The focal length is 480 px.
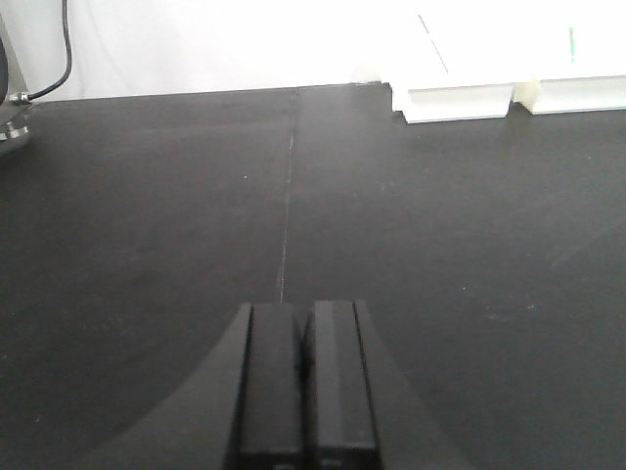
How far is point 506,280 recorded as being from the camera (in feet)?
1.180

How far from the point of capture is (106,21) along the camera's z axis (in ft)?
2.574

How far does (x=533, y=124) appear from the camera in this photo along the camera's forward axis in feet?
1.982

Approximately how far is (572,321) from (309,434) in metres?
0.304

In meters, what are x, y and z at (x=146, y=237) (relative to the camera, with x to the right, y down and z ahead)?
(-0.145, 0.022, 0.453)

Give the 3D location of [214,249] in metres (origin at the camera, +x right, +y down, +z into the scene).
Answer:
(-0.076, 0.031, 0.427)

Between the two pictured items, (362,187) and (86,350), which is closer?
(86,350)

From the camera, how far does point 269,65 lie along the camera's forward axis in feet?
2.679

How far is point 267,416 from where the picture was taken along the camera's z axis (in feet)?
0.260

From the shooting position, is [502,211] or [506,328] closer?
[506,328]

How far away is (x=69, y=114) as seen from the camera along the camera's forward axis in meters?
0.788

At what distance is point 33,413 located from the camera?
290 mm

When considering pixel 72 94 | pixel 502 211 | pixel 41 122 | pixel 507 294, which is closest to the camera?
pixel 507 294

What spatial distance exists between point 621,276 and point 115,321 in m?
0.370

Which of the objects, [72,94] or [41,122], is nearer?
[41,122]

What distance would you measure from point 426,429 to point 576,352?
0.910 feet

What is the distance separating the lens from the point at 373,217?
451 mm

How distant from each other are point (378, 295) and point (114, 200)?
31.5 centimetres

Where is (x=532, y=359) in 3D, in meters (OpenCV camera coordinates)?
(0.141, 0.089, 0.297)

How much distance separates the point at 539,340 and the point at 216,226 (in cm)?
28.5

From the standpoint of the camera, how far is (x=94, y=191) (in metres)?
0.546

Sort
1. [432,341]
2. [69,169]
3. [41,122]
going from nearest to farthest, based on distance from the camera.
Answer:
1. [432,341]
2. [69,169]
3. [41,122]

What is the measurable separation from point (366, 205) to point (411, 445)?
1.339 ft
